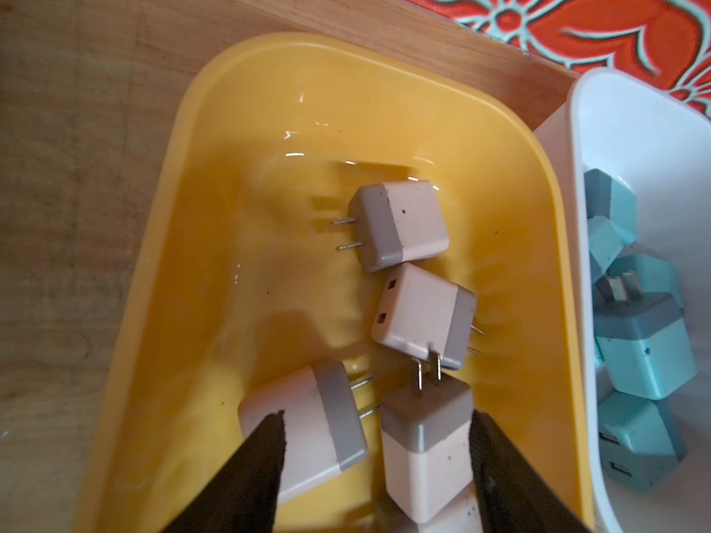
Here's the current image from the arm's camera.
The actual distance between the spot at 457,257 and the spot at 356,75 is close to 0.113 m.
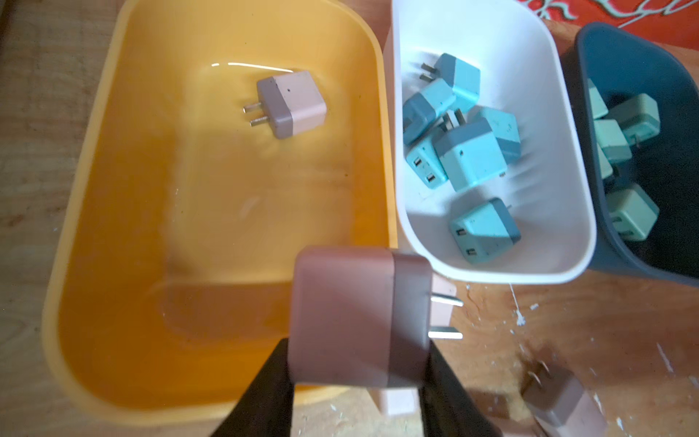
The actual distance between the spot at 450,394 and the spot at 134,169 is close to 0.193 m.
